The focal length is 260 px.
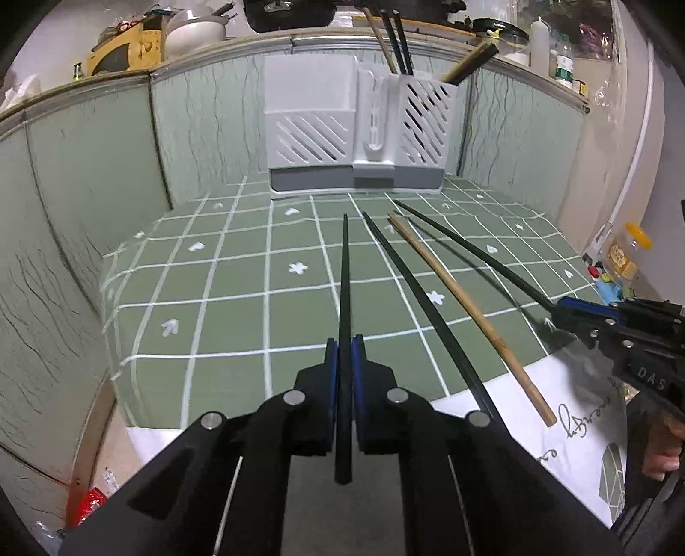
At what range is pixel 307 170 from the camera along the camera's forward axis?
29.8cm

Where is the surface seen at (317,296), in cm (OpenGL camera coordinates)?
(-1.7, -0.9, -18.5)

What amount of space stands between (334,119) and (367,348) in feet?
0.825

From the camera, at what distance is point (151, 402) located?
0.370 ft

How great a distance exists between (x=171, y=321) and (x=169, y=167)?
2.486 ft

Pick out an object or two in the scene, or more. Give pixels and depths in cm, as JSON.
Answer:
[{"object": "green checked tablecloth", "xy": [240, 278], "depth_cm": 19.7}, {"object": "black chopstick", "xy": [344, 273], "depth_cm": 19.7}, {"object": "white slotted utensil holder", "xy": [355, 128], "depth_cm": 27.5}]

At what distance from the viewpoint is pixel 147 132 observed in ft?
1.741

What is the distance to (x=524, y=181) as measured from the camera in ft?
2.000

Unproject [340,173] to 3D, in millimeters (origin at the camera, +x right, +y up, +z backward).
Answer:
(-2, 136, -307)

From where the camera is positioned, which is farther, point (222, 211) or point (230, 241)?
point (222, 211)

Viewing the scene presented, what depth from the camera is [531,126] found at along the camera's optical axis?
497 mm

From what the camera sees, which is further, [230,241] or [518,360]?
[230,241]

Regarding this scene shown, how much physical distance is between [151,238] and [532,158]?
2.951 feet

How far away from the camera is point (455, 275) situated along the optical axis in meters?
0.206

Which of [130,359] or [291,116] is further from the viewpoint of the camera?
[291,116]

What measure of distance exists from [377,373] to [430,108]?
0.319 m

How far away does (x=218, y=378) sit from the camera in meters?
0.132

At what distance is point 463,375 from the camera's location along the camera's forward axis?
0.138 m
